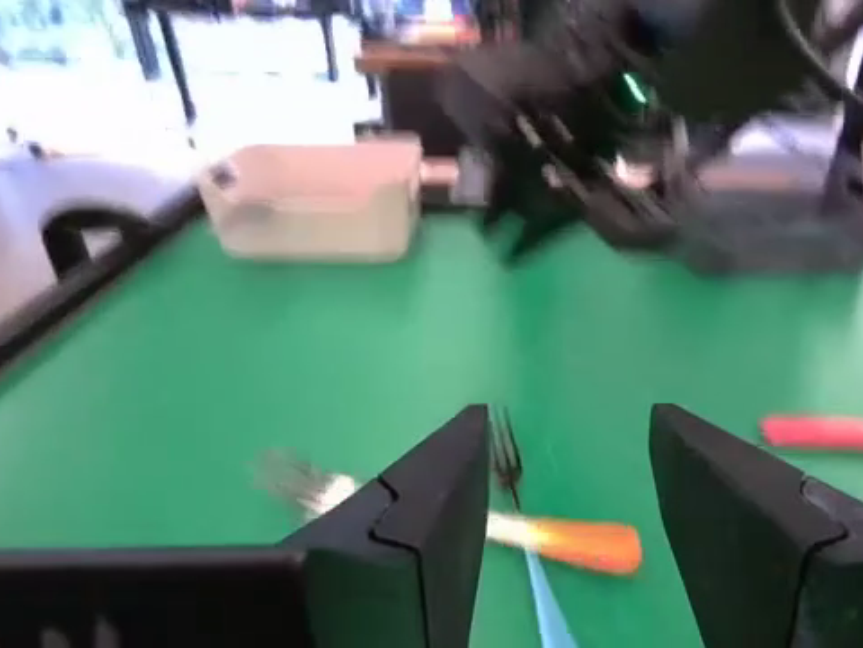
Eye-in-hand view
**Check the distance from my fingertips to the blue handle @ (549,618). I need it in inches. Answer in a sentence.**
From the fingertips, the distance to the blue handle @ (549,618) comes to 7.2 inches.

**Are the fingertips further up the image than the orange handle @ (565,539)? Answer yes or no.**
Yes.

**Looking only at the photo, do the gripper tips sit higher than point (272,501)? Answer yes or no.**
Yes.

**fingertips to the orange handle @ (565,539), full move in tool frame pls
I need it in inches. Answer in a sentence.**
Measured from the fingertips in the gripper's frame, the orange handle @ (565,539) lies 0.5 inches to the right, 5.5 inches down and 5.4 inches forward.

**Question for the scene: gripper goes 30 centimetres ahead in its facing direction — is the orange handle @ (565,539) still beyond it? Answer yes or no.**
No

